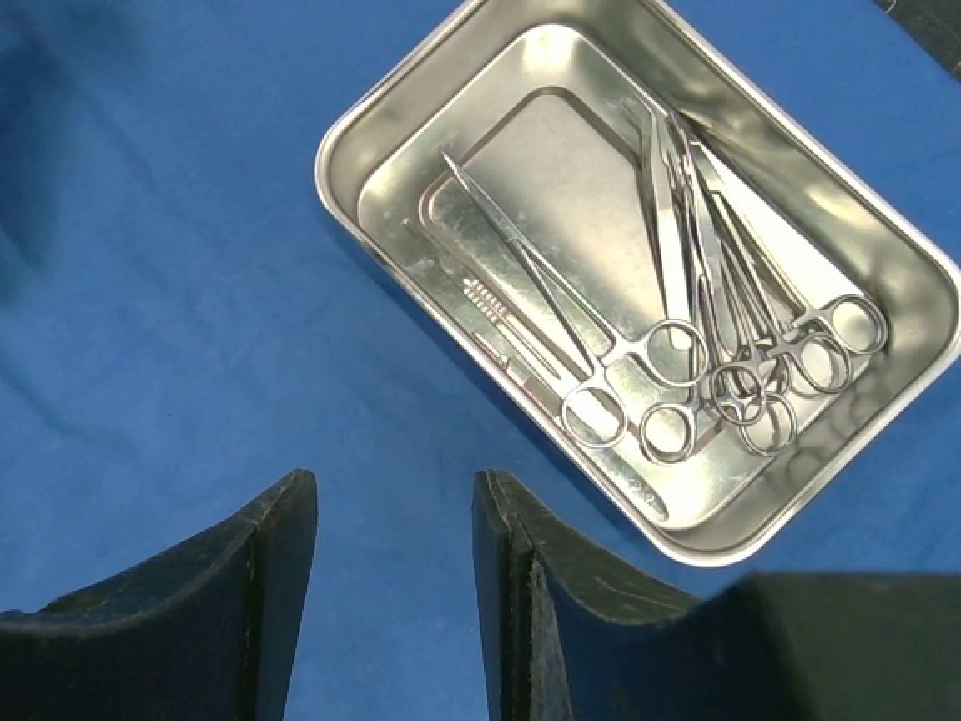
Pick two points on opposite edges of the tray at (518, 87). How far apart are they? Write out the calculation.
Physical span ≈ 23.6 cm
Opposite edges: (438, 31), (853, 455)
Apparent span = √((853 - 438)² + (455 - 31)²) = 593 px
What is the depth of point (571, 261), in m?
0.303
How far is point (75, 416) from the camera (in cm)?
31.4
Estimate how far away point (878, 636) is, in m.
0.032
